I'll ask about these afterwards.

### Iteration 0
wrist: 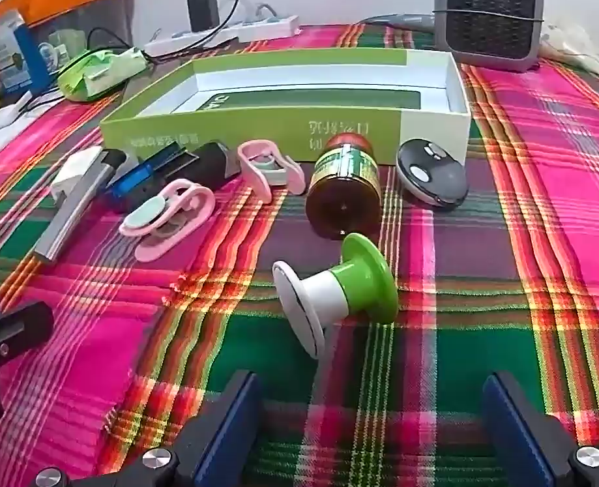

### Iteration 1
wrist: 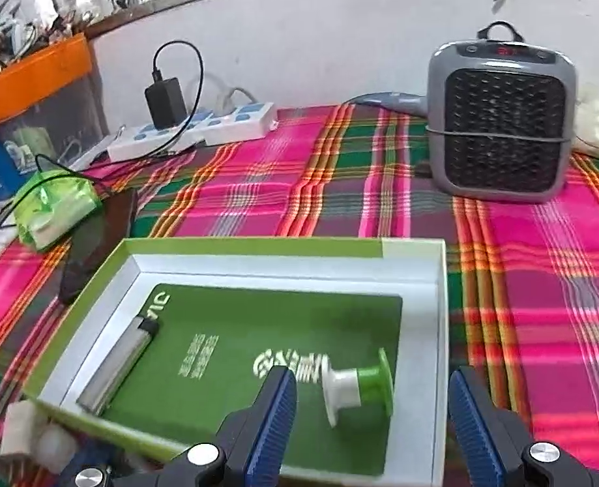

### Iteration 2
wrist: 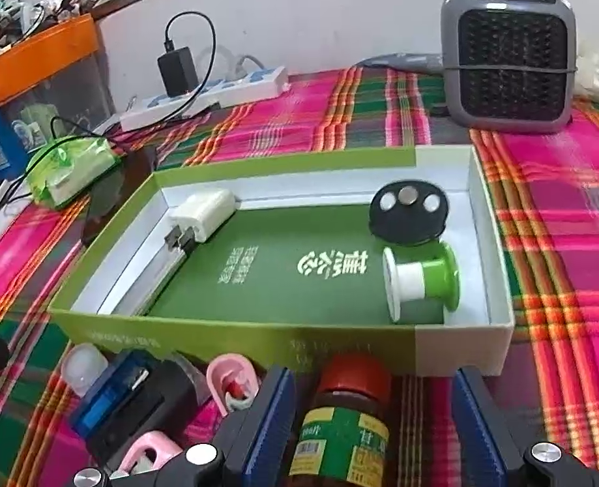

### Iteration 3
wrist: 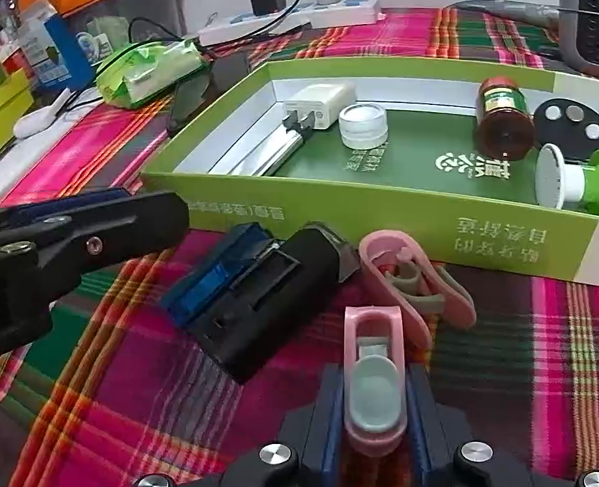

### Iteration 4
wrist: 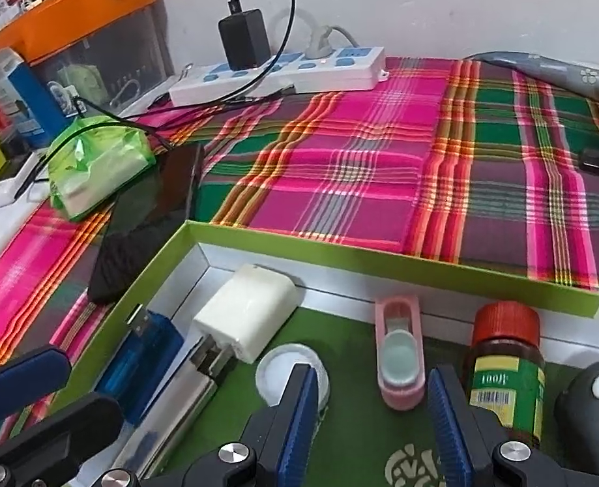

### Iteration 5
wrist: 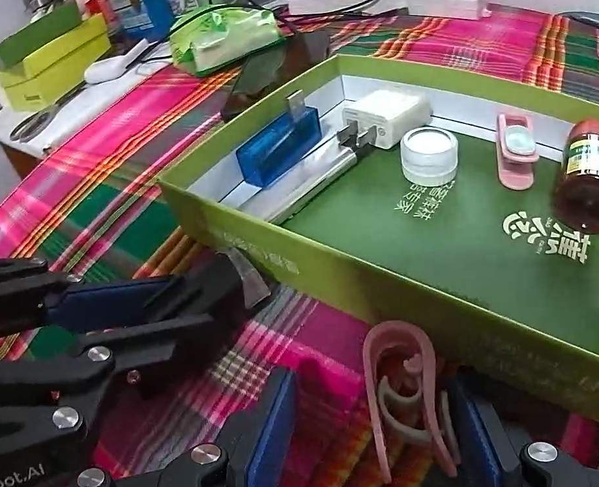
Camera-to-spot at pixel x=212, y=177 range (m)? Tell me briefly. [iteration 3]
Looks like 0.170 m.

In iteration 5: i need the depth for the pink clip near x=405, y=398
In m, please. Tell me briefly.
0.106 m or so.

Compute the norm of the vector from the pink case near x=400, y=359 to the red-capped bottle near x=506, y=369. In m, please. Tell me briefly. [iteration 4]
Approximately 0.039 m.

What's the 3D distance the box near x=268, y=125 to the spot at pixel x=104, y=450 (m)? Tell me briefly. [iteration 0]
Straight line: 0.180 m.

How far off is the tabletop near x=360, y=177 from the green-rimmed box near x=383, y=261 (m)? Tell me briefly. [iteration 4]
Best guess: 0.113 m.

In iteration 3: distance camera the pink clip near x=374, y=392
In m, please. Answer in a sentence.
That's 0.102 m.

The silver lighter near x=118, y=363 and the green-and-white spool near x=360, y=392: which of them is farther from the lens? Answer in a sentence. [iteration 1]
The silver lighter sits farther back.

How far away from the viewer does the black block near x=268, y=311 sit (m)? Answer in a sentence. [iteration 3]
The depth is 0.135 m.

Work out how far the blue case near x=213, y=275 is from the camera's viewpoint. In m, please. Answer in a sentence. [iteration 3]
The blue case near x=213, y=275 sits about 0.155 m away.

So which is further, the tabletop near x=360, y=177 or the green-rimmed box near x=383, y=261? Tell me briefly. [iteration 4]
Probably the tabletop.

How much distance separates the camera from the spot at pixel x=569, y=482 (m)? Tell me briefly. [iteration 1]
Maybe 0.054 m.

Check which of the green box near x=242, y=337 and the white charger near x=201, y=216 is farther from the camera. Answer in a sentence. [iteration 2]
The white charger sits farther back.

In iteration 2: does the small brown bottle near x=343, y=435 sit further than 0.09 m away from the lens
Yes

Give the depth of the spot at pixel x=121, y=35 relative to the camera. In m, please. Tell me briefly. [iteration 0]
0.692 m, roughly.

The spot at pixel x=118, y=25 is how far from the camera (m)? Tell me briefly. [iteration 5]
Close to 0.607 m.

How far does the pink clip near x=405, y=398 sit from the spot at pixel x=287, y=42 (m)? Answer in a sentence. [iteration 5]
I'd say 0.354 m.

